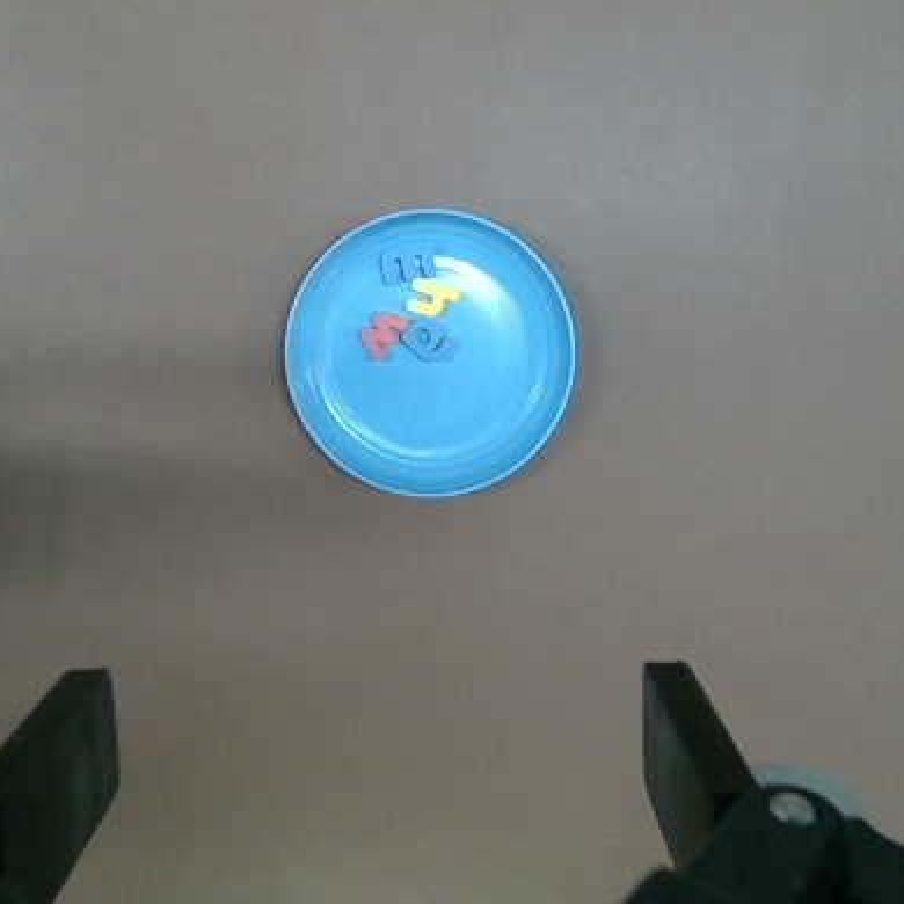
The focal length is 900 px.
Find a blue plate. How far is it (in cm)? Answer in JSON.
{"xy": [494, 418], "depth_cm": 63.0}
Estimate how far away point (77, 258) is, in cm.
63.1
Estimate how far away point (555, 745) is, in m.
0.66
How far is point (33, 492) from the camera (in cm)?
65.0
